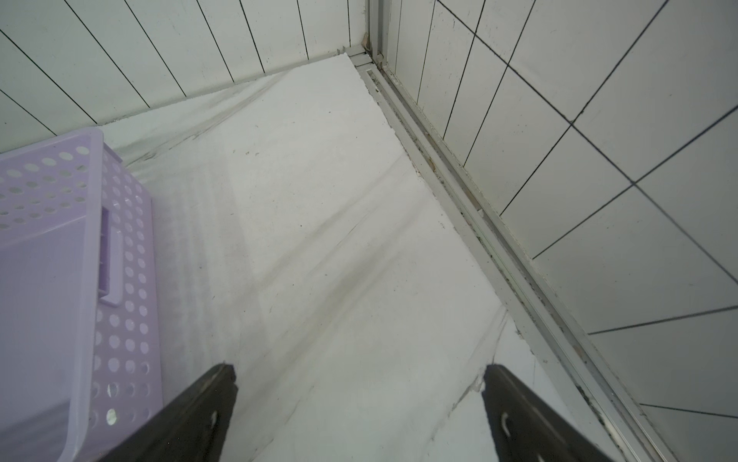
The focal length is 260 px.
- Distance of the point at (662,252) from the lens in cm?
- It's about 18.7cm away.
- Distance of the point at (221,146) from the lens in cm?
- It's about 33.3cm away.
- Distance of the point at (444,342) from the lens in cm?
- It's about 22.4cm away.
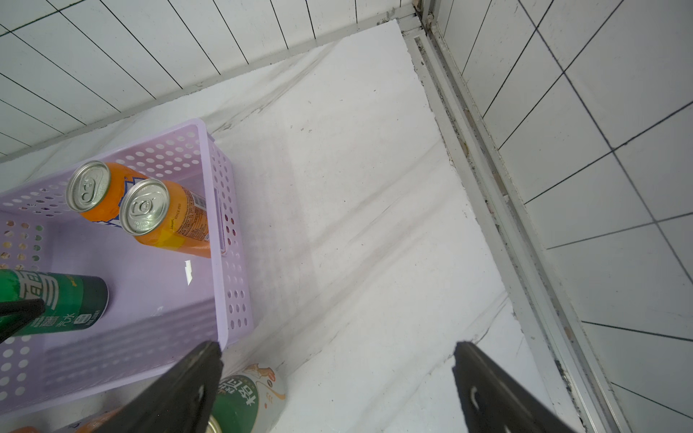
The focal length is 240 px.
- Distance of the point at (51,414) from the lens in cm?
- It's about 31.4cm away.
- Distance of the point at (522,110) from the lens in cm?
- It's about 29.4cm away.
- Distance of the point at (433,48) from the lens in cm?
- It's about 39.9cm away.
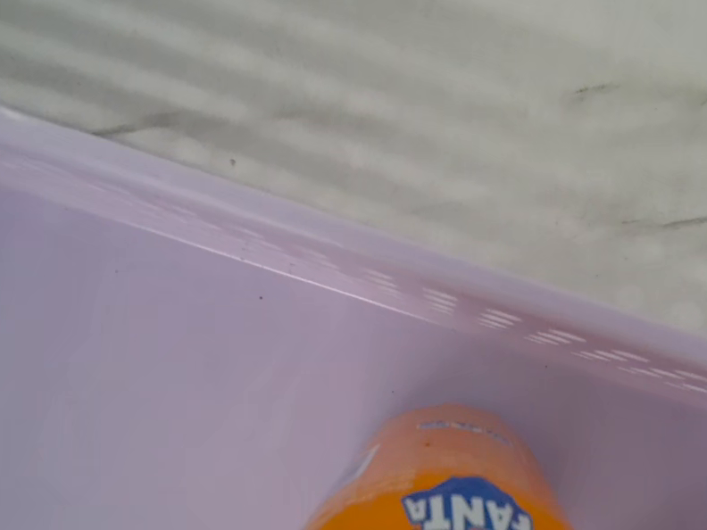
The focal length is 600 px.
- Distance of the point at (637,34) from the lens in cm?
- It's about 19.7cm away.
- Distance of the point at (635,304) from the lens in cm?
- It's about 18.6cm away.
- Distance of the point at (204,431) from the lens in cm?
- It's about 20.3cm away.
